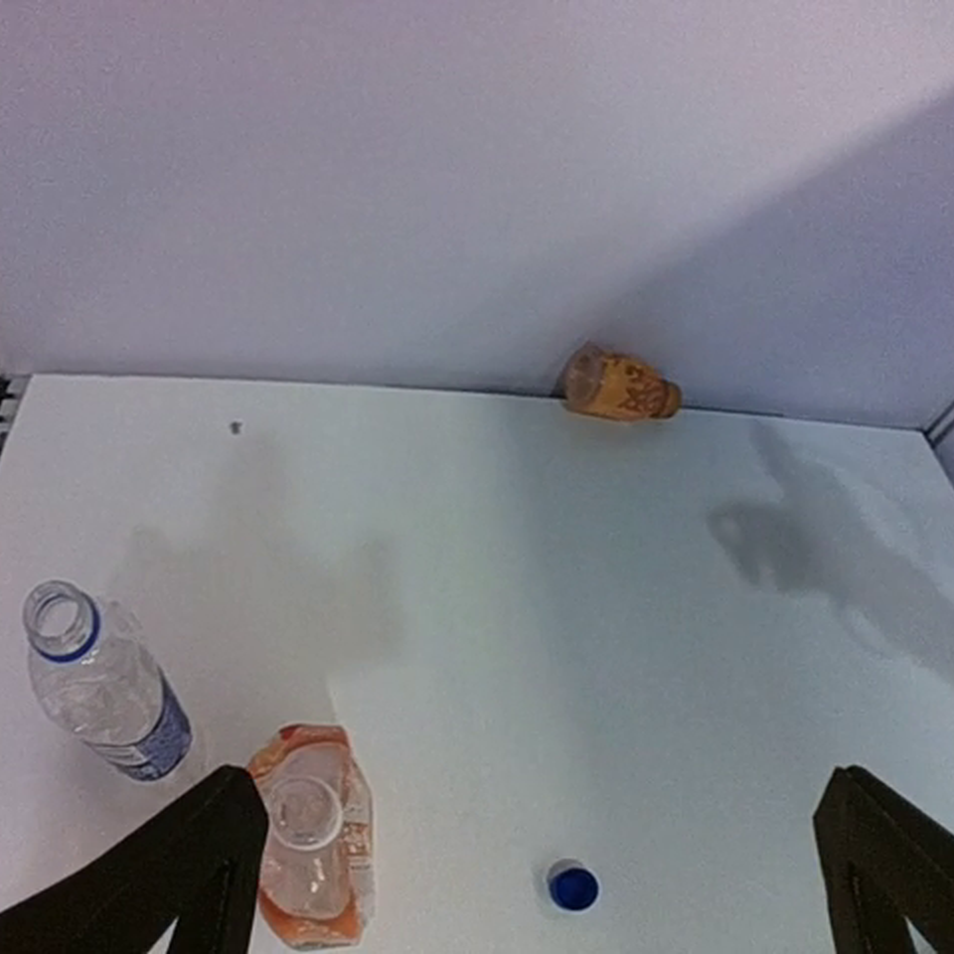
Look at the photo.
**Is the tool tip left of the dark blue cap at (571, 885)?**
Yes.

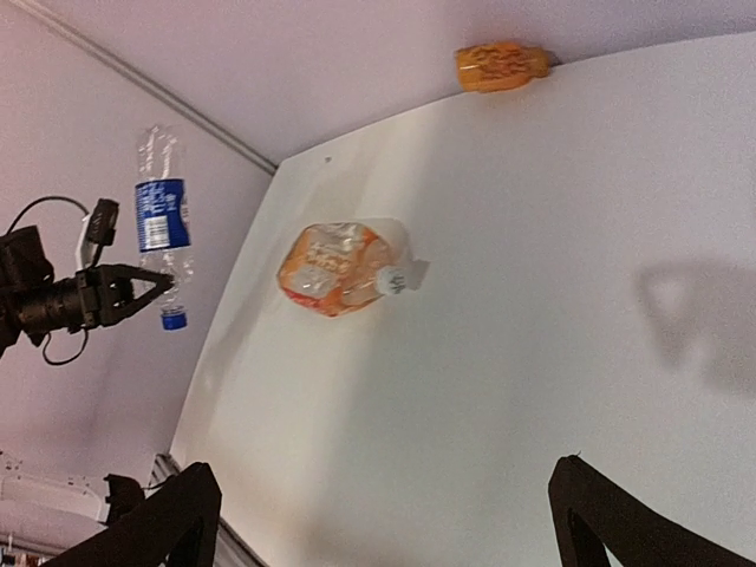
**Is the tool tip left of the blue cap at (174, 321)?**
No.

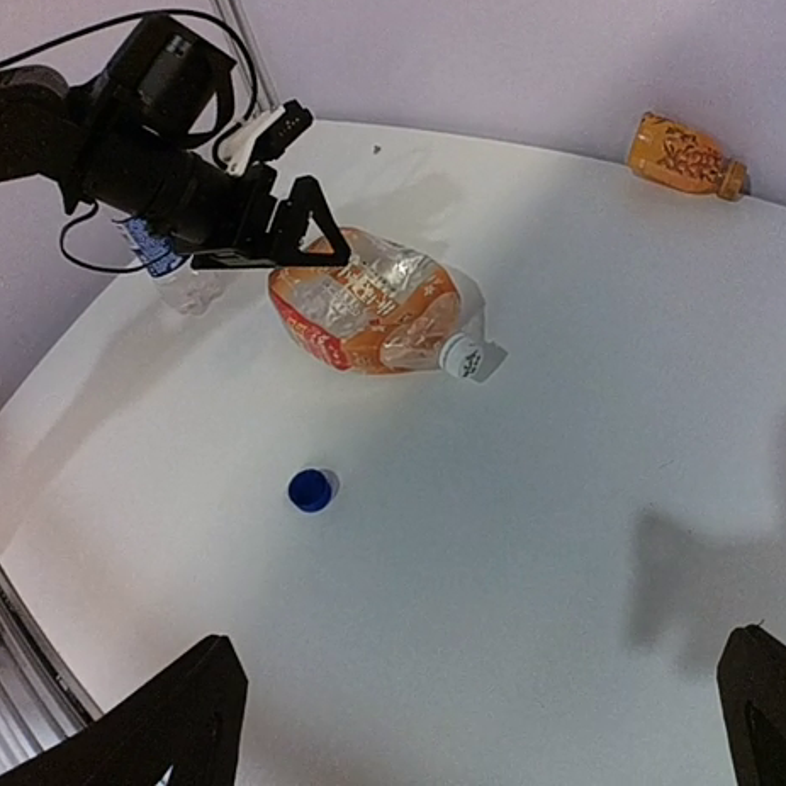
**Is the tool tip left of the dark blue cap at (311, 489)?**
No.

